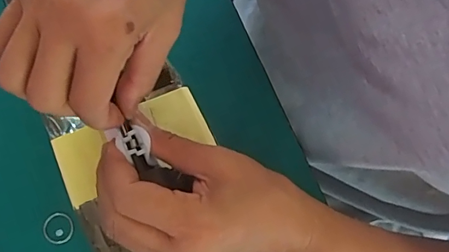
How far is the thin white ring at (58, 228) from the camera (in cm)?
29.9
